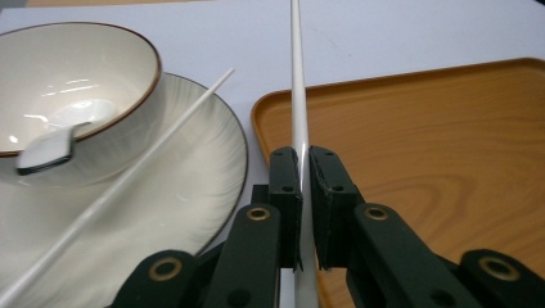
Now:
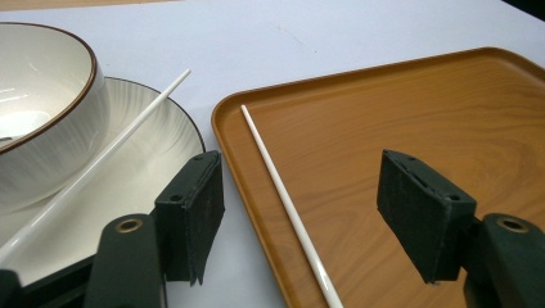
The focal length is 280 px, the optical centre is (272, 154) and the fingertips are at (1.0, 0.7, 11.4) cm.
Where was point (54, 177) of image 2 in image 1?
[123, 157]
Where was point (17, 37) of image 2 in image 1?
[94, 36]
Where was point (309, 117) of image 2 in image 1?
[341, 118]
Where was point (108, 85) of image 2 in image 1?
[165, 80]
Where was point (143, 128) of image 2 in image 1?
[191, 121]
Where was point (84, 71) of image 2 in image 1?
[147, 67]
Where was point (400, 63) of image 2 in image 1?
[433, 70]
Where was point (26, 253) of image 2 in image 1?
[99, 220]
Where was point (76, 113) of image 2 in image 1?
[145, 105]
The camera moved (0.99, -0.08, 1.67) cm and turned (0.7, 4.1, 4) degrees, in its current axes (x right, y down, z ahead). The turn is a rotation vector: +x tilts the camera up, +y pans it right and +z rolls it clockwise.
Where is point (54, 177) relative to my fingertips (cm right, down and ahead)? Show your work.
Match in image 1: (123, 157)
Lens distortion: small
With the camera's turn undone = (123, 157) rotated by (-0.7, -4.1, -4) degrees = (97, 172)
Parallax in x = 97 - 54 = 43 px
Pixels from centre = 97 - 272 = -175 px
Depth = (focal length * move right - pixels from centre * move ahead) / parallax = (280 * 0.99 - (-175) * 1.67) / 43 = (277.2 - (-292.25)) / 43 = 569.45 / 43 = 13.2 cm
Right of the camera = (x - centre x) * depth / focal length = (54 - 272) * 13.2 / 280 = -10.3 cm
Down from the camera = (y - centre y) * depth / focal length = (177 - 154) * 13.2 / 280 = 1.1 cm
From the fingertips = (right, down, depth) - fingertips = (-10.3, 1.1, 13.2) - (1.0, 0.7, 11.4) = (-11.3, 0.4, 1.8) cm
Between the fingers? no
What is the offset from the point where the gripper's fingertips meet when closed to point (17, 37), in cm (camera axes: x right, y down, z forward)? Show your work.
Match in image 1: (94, 36)
Lens distortion: small
With the camera's turn undone = (94, 36) rotated by (-0.7, -4.1, -4) degrees = (57, 48)
Parallax in x = 57 - 17 = 40 px
Pixels from centre = 57 - 272 = -215 px
Depth = (focal length * move right - pixels from centre * move ahead) / parallax = (280 * 0.99 - (-215) * 1.67) / 40 = (277.2 - (-359.05)) / 40 = 636.25 / 40 = 15.9 cm
Right of the camera = (x - centre x) * depth / focal length = (17 - 272) * 15.9 / 280 = -14.5 cm
Down from the camera = (y - centre y) * depth / focal length = (37 - 154) * 15.9 / 280 = -6.6 cm
From the fingertips = (right, down, depth) - fingertips = (-14.5, -6.6, 15.9) - (1.0, 0.7, 11.4) = (-15.5, -7.3, 4.5) cm
Between the fingers? no
